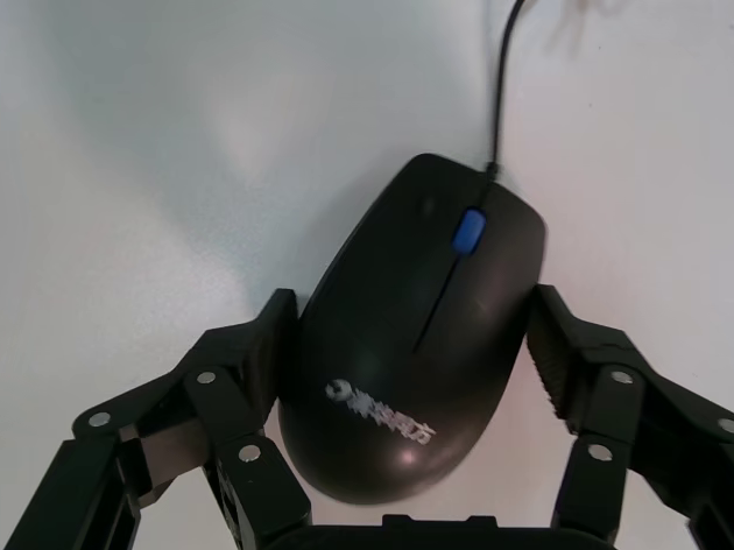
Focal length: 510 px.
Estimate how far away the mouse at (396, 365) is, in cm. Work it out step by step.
True size: about 9.6 cm
Endpoints: (331, 496), (490, 179)
Size in pixels = sqrt((490 - 331)^2 + (496 - 179)^2) = 355 px
Distance = focal length * true size / size in pixels = 510 * 9.6 / 355 = 13.8 cm
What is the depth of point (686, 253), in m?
0.17
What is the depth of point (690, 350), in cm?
16.1
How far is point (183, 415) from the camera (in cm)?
10.5
